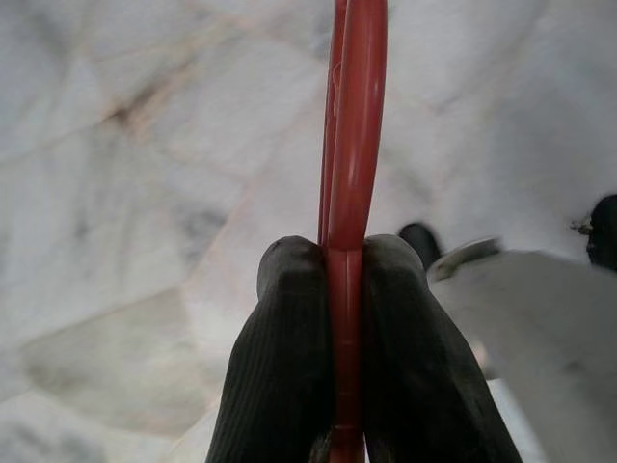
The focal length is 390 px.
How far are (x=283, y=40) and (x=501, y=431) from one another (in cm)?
66.4

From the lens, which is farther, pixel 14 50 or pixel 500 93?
pixel 14 50

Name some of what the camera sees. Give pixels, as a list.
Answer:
- red hanger [352, 145]

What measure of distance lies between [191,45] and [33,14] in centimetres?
39.4

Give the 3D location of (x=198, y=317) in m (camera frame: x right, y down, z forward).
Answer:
(-0.189, 0.148, 0.667)

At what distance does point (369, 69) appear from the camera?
0.071 metres

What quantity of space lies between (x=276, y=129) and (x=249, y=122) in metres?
0.047

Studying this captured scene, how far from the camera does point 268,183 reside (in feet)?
2.106

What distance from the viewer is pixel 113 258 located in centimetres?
68.6

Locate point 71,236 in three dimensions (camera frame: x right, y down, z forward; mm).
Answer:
(-426, 11, 704)

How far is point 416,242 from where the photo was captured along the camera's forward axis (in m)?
0.610

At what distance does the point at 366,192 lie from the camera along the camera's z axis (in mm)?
78

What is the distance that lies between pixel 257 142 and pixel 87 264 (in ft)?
1.238

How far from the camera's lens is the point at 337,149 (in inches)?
2.98

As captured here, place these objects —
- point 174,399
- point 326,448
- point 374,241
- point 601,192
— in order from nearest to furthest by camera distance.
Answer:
1. point 326,448
2. point 374,241
3. point 601,192
4. point 174,399

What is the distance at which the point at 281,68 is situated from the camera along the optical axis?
2.065ft

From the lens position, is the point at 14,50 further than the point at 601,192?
Yes

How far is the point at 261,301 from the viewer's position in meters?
0.070
